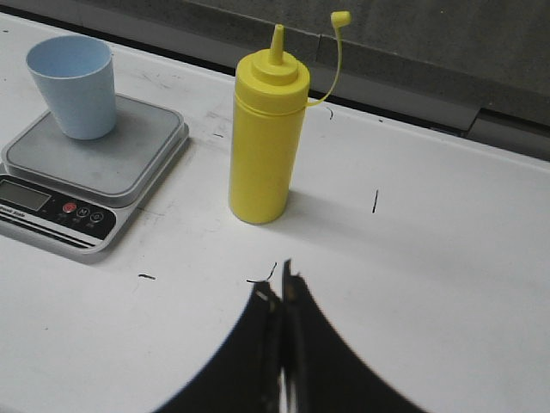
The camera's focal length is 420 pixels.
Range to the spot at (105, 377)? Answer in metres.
0.335 metres

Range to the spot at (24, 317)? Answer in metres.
0.357 metres

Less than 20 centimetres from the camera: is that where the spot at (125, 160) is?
no

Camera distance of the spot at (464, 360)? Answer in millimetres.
375 millimetres

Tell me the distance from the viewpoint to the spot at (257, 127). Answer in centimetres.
35.0 centimetres

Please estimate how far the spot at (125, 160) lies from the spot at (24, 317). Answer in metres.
0.170 metres

